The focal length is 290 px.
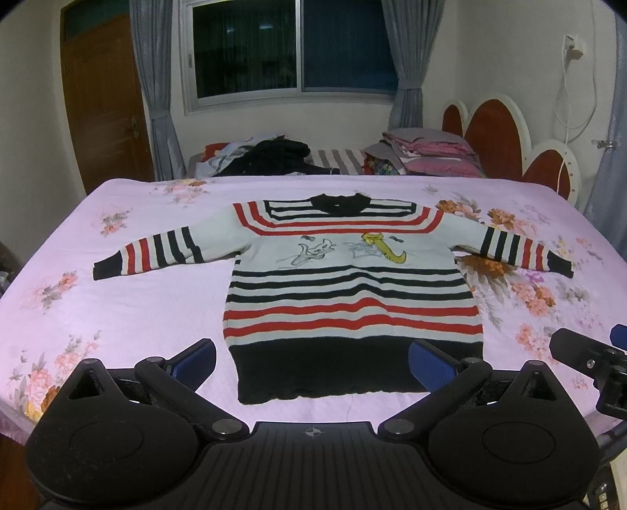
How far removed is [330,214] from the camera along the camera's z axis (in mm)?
705

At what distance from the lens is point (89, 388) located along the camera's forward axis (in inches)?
2.79

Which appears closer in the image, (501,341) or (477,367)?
(477,367)

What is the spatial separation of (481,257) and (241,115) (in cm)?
198.6

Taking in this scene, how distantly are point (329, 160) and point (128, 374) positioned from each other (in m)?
1.96

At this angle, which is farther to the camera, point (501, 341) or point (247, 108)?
point (247, 108)

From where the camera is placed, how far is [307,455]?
0.172ft

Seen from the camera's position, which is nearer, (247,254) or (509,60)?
(247,254)

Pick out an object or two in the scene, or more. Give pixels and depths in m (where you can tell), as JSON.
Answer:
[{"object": "dark window", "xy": [290, 51]}, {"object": "brown wooden door", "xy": [102, 102], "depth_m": 1.612}]

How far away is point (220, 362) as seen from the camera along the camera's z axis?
1.259 ft

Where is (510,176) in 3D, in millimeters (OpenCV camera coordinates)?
(1077, -526, 1290)

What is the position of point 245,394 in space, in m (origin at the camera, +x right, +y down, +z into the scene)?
(-0.088, 0.157, 0.348)

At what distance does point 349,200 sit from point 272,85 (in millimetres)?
1688

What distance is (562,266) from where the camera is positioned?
527 millimetres

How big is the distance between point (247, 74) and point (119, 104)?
1067mm

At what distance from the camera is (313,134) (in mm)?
2054

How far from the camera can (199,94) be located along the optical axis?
5.988ft

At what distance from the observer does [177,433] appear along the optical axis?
54 millimetres
